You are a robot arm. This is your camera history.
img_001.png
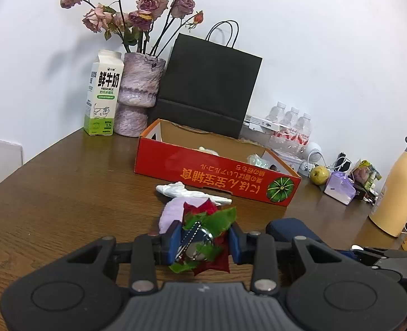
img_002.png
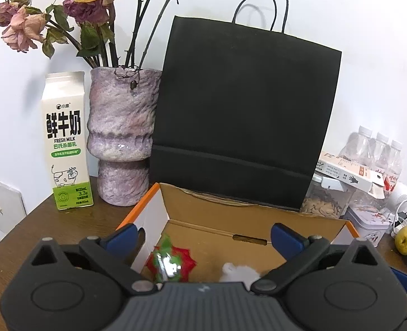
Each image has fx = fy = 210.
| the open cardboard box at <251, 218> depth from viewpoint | 30.9cm |
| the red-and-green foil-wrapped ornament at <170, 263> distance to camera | 21.2cm |
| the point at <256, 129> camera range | 28.5cm |
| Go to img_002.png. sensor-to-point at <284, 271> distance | 6.6cm |
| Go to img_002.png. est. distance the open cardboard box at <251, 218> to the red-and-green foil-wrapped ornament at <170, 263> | 15.0cm |
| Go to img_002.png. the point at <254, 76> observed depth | 26.1cm |
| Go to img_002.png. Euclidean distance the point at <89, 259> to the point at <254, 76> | 27.4cm |
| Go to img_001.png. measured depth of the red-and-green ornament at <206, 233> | 13.2cm |
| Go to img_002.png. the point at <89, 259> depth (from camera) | 7.4cm |
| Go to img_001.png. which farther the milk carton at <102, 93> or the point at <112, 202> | the milk carton at <102, 93> |
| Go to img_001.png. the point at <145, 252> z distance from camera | 8.1cm |
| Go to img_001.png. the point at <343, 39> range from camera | 62.5cm |
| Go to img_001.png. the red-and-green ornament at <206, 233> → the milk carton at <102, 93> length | 49.2cm |
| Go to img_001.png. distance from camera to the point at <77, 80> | 58.7cm |
